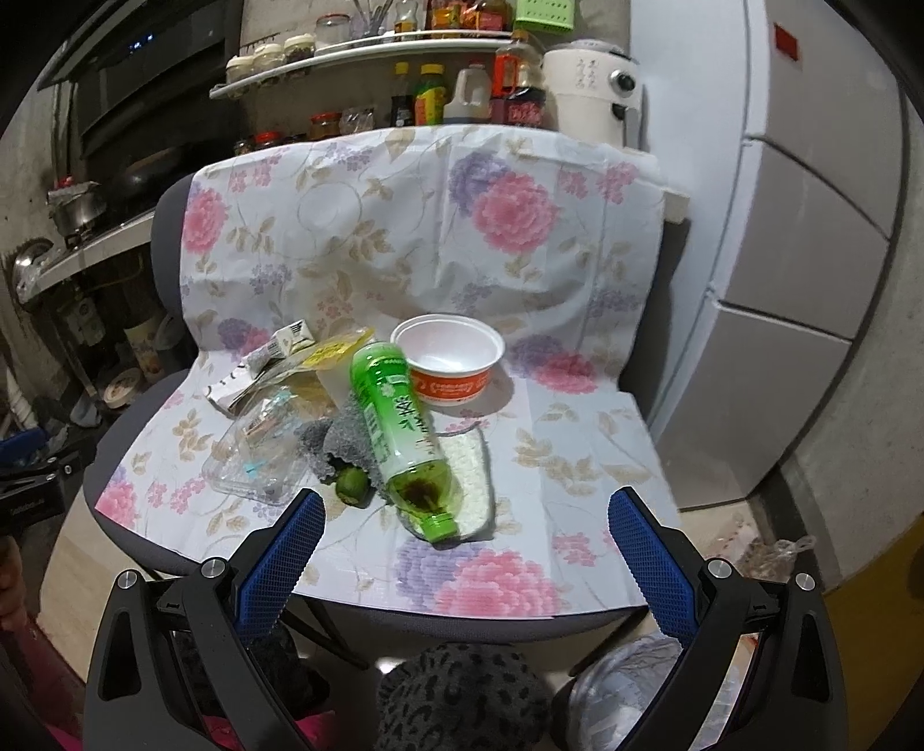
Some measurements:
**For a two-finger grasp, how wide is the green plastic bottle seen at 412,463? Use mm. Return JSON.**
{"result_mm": 58}

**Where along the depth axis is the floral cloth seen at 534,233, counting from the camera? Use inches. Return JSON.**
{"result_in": 17}

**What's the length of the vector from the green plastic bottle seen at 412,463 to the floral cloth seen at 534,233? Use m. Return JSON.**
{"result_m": 0.33}

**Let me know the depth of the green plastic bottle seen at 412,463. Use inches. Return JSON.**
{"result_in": 12}

